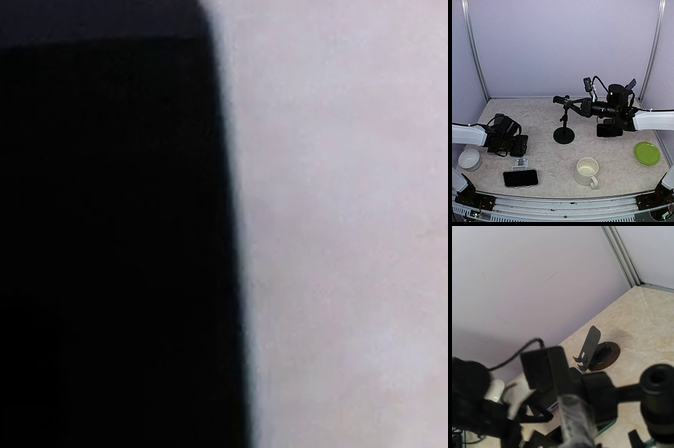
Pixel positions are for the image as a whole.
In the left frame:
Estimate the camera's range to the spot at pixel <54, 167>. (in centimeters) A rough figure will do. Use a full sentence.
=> In camera coordinates, the spot at pixel <54, 167> has a depth of 12 cm.
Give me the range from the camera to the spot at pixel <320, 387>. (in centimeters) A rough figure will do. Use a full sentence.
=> Looking through the camera, the spot at pixel <320, 387> is about 13 cm away.
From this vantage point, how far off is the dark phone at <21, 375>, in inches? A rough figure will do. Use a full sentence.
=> The dark phone at <21, 375> appears at a camera distance of 5 in.
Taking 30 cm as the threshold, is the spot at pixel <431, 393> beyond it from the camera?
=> No
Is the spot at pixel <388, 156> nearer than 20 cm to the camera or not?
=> Yes
